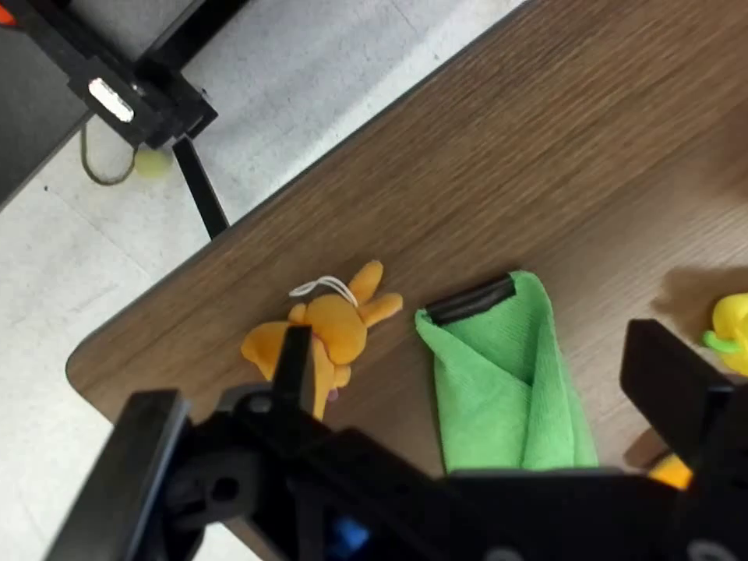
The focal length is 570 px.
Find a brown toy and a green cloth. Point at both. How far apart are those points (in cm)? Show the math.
Brown toy: pixel (341, 314), depth ≈ 30.7 cm
Green cloth: pixel (515, 425), depth ≈ 33.2 cm
Offset in the image plane ≈ 11.9 cm
Depth offset = 33.2 - 30.7 = 2.5 cm
Total distance = sqrt(offset in the image plane^2 + depth offset^2) = sqrt(11.9^2 + 2.5^2) = 12.2 cm
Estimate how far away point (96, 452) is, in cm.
115.7
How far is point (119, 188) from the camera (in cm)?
97.5
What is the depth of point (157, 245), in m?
1.019
